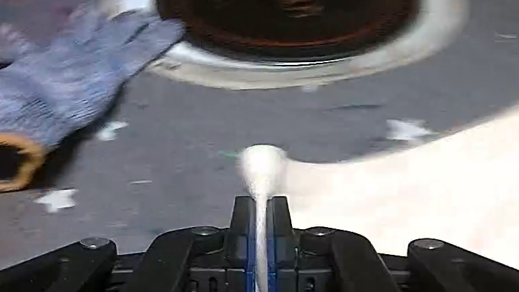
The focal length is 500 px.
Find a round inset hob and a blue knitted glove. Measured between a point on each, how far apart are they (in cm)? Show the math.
Round inset hob: at (269, 0), depth ≈ 42.6 cm
Blue knitted glove: at (52, 91), depth ≈ 29.4 cm
Difference across the image ≈ 15.7 cm
Depth difference = 42.6 - 29.4 = 13.2 cm
Total distance = √(difference across the image² + depth difference²) = √(15.7² + 13.2²) = 20.5 cm
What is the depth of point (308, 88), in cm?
32.2
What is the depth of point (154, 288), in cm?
7.8
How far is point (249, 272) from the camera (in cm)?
10.3
